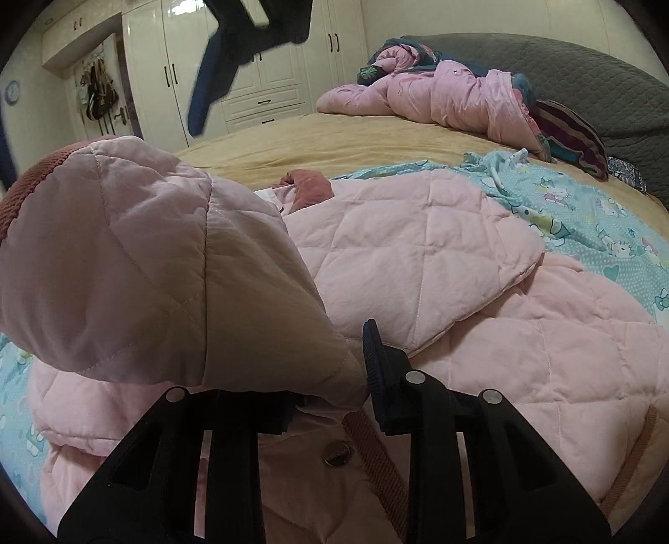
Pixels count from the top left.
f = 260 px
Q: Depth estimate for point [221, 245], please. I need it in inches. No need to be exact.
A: The depth is 3 in.
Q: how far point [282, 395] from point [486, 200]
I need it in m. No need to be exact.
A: It's about 0.29 m.
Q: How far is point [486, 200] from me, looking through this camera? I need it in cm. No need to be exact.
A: Close to 25 cm.
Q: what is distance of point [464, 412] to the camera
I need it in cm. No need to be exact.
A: Its depth is about 6 cm.
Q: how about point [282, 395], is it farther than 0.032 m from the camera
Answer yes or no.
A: Yes.
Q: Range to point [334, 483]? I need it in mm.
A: The camera is 91 mm from point [334, 483].
